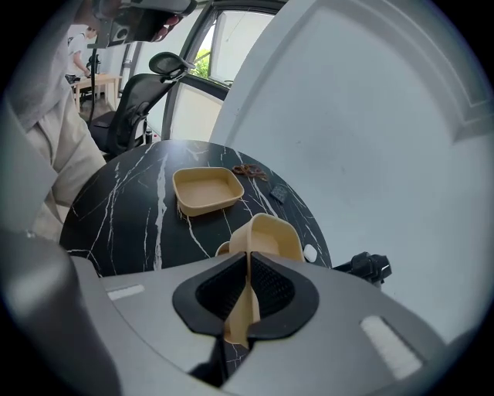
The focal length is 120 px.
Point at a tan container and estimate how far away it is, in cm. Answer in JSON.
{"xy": [203, 190], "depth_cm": 29.4}
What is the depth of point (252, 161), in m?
0.540
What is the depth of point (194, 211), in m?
0.227
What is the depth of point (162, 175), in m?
0.264
